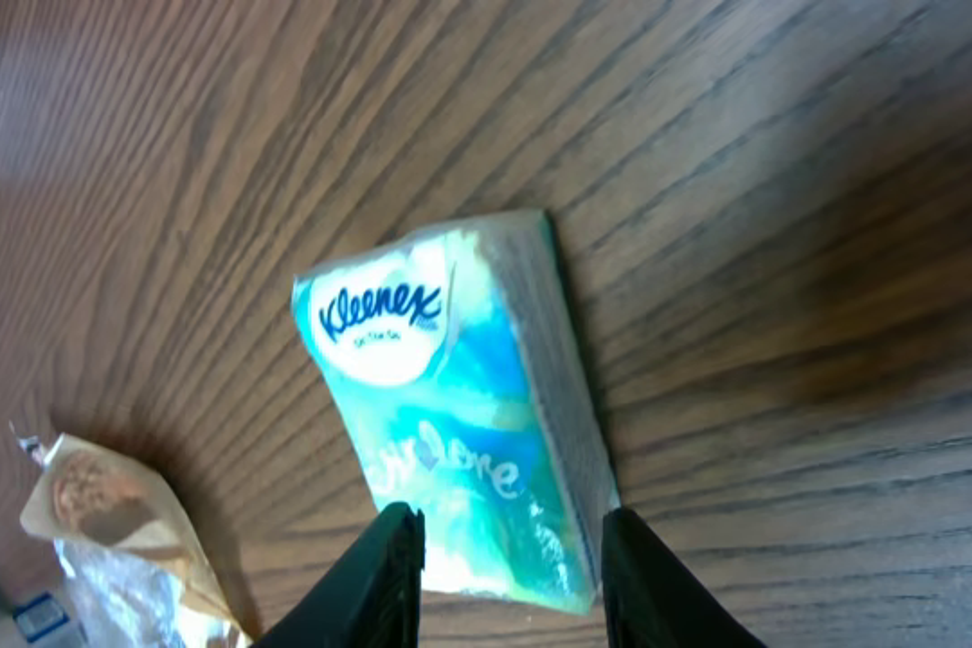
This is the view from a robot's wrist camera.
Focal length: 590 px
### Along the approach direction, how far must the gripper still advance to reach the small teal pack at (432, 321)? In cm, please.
2.1cm

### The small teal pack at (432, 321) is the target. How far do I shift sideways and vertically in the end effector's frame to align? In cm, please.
1.6cm to the left and 2.9cm up

